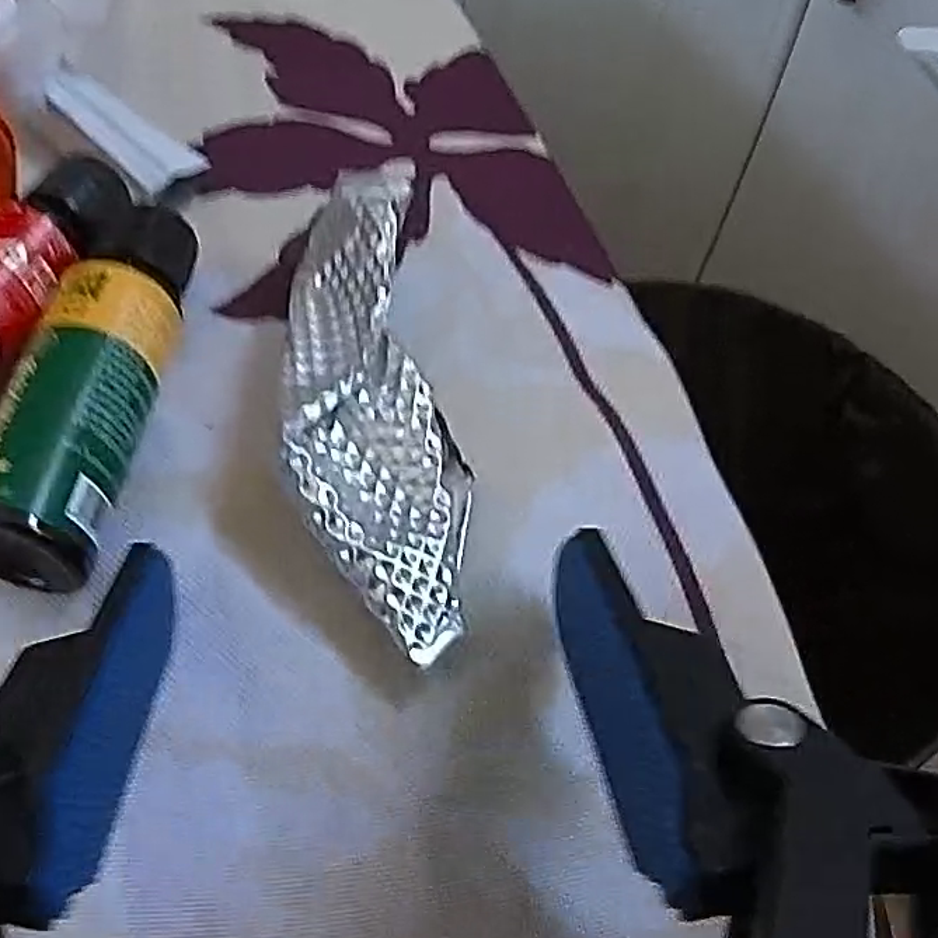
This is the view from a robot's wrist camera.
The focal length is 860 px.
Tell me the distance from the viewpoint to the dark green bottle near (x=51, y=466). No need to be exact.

roughly 11 cm

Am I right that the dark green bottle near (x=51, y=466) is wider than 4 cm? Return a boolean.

false

